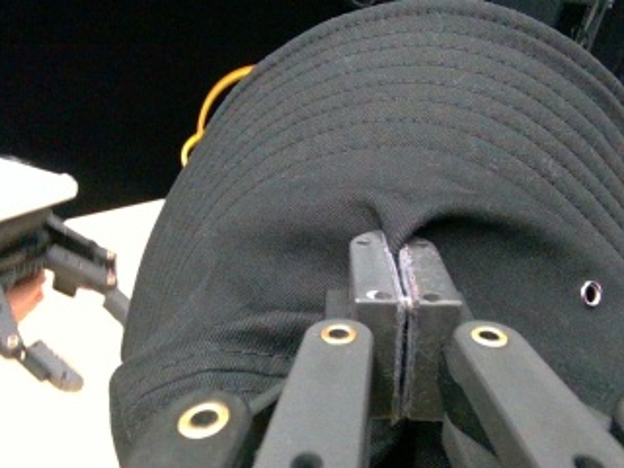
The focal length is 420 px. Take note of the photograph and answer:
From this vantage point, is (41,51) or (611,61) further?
(611,61)

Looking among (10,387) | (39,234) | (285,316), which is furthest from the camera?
(10,387)

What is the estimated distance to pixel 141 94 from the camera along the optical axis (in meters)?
1.19

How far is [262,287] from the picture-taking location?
0.340ft

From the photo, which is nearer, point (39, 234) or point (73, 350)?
point (39, 234)

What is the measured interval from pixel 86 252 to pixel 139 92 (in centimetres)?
99.6

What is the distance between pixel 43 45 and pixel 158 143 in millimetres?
354

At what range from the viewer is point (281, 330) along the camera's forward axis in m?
0.10

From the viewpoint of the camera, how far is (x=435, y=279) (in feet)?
0.28

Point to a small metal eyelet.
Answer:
[589, 291]

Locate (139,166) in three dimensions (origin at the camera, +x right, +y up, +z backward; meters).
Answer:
(-0.506, 0.199, -1.291)

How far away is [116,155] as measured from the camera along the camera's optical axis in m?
1.24

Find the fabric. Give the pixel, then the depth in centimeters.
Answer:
[402,229], 10.0 centimeters

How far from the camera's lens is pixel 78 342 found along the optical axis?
42.9cm

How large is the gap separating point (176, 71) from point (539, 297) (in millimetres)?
1278

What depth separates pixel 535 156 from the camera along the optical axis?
0.391 ft

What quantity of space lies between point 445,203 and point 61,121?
124.8cm

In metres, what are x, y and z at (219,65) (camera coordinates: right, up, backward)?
(-0.269, 0.496, -1.267)

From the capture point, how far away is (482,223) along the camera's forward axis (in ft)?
0.34
